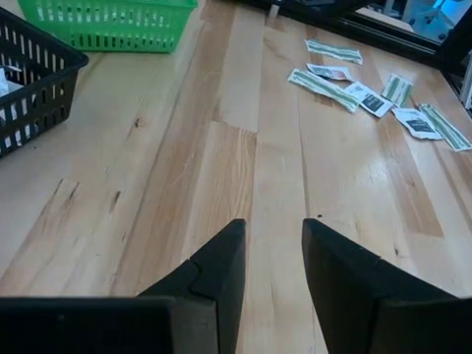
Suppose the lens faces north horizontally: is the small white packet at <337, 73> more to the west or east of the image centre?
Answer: east
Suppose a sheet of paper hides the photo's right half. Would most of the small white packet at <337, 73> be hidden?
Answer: yes
